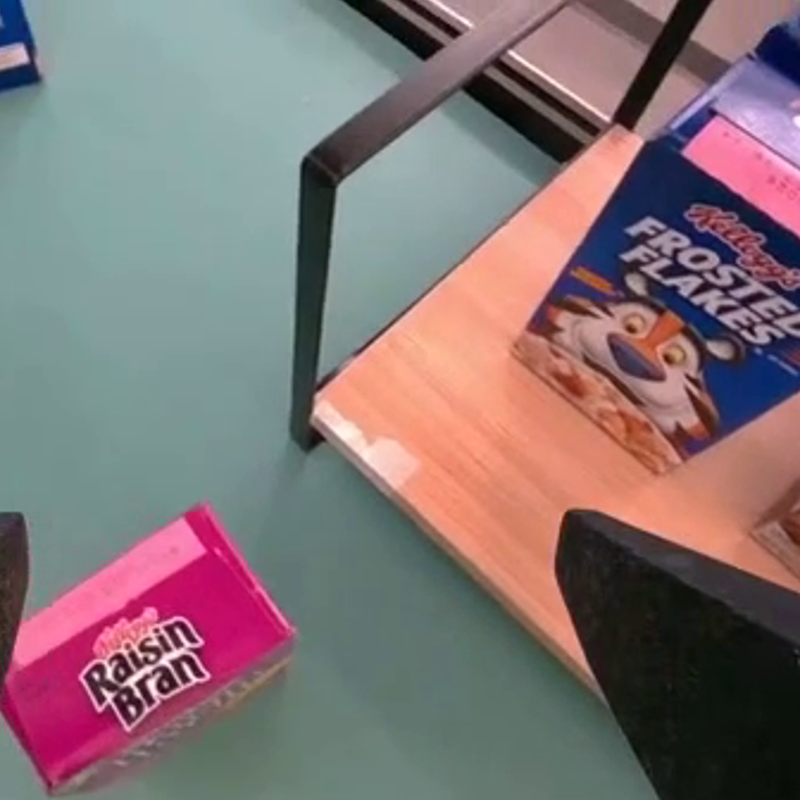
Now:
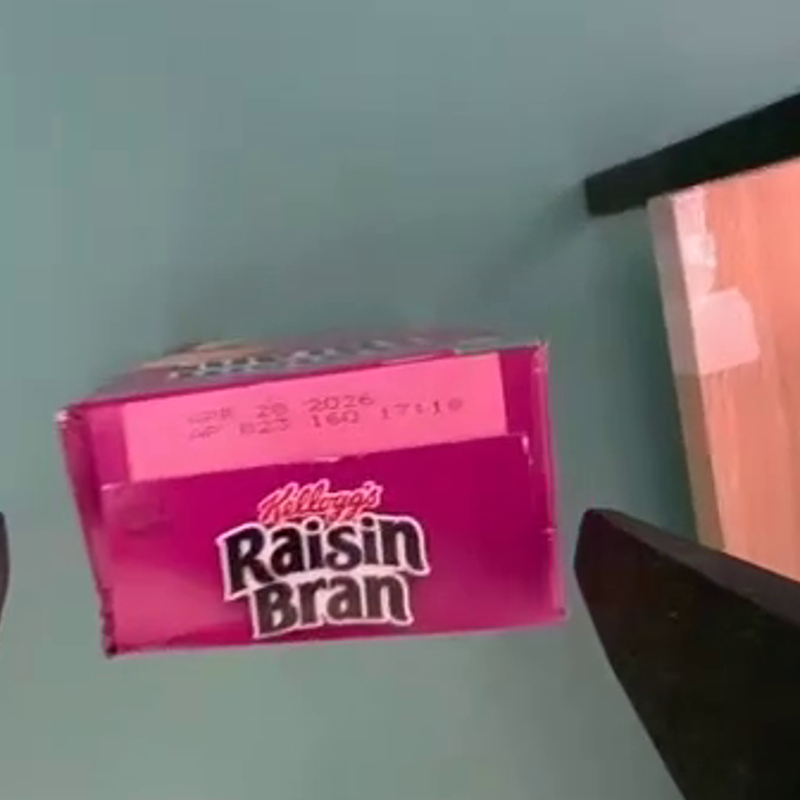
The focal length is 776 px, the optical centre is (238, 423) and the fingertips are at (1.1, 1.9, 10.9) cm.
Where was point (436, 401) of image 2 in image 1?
[163, 553]
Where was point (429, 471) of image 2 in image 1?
[176, 588]
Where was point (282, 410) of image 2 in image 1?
[87, 596]
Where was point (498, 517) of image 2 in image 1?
[225, 595]
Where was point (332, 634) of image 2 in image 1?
[167, 709]
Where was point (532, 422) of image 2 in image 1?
[220, 541]
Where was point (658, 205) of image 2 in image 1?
[314, 420]
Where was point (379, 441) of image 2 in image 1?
[142, 586]
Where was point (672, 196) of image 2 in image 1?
[314, 412]
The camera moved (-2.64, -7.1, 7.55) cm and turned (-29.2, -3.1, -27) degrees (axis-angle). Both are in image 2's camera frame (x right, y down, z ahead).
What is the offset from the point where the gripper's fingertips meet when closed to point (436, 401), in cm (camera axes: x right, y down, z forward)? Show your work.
Same point in image 1: (163, 553)
Lens distortion: small
Corrected for the turn = (163, 553) rotated by (29.2, 3.1, 27) degrees = (245, 119)
Shift in y = 119 − 401 = -282 px
Pixels from centre = 119 − 423 = -304 px
Depth = (focal length × move down − pixels from centre × move ahead) ÷ shift = (776 × (-7.1) − (-304) × 7.55) ÷ (-282) = (-5509.6 − (-2295.2)) ÷ (-282) = -3214.4 ÷ (-282) = 11.4 cm
Right of the camera = (x − centre x) × depth ÷ focal length = (436 − 238) × 11.4 ÷ 776 = 2.9 cm
Down from the camera = (y − centre y) × depth ÷ focal length = (401 − 423) × 11.4 ÷ 776 = -0.3 cm
From the fingertips = (right, down, depth) − fingertips = (2.9, -0.3, 11.4) − (1.1, 1.9, 10.9) = (1.8, -2.2, 0.5) cm
Between the fingers? no
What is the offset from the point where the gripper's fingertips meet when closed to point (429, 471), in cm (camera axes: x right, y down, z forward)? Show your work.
Same point in image 1: (176, 588)
Lens distortion: small
Corrected for the turn = (176, 588) rotated by (29.2, 3.1, 27) degrees = (242, 160)
Shift in y = 160 − 471 = -311 px
Pixels from centre = 160 − 423 = -263 px
Depth = (focal length × move down − pixels from centre × move ahead) ÷ shift = (776 × (-7.1) − (-263) × 7.55) ÷ (-311) = (-5509.6 − (-1985.65)) ÷ (-311) = -3523.95 ÷ (-311) = 11.3 cm
Right of the camera = (x − centre x) × depth ÷ focal length = (429 − 238) × 11.3 ÷ 776 = 2.8 cm
Down from the camera = (y − centre y) × depth ÷ focal length = (471 − 423) × 11.3 ÷ 776 = 0.7 cm
From the fingertips = (right, down, depth) − fingertips = (2.8, 0.7, 11.3) − (1.1, 1.9, 10.9) = (1.7, -1.2, 0.4) cm
Between the fingers? maybe
